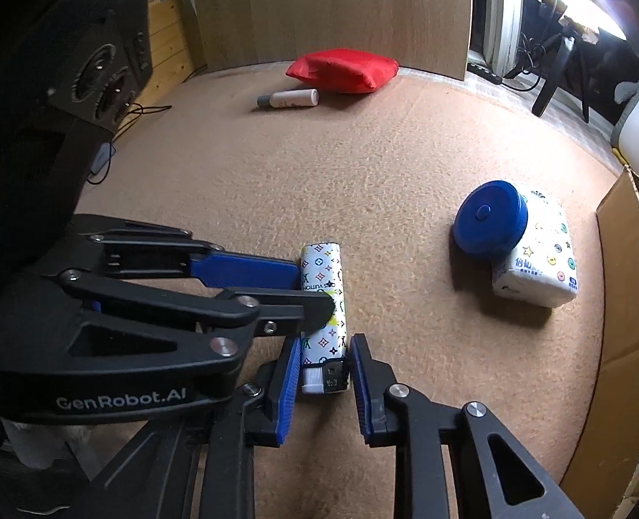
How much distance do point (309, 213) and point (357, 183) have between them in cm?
4.2

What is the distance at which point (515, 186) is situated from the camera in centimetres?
12.3

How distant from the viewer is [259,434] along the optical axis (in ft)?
0.197

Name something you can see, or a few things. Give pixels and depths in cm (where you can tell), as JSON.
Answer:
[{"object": "lighter", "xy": [325, 278], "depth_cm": 13.4}, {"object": "cardboard box", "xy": [621, 278]}]

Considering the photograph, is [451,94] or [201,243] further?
[451,94]

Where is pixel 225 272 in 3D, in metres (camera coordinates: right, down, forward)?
(-0.047, 0.006, 0.121)

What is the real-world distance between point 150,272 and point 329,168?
0.480 feet

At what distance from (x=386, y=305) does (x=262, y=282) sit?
67 mm

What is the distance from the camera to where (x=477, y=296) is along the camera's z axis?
124mm

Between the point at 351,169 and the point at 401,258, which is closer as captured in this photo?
the point at 401,258

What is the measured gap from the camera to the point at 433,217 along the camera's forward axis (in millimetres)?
154

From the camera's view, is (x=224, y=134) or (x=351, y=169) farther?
(x=224, y=134)

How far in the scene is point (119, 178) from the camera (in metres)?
0.282

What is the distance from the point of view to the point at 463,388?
10.3cm

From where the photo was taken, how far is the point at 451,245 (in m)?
0.142

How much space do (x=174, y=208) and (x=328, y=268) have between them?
0.164m

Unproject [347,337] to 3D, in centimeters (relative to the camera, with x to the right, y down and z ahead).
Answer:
(1.4, 4.0, 12.8)

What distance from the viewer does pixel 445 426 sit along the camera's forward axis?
0.059 m
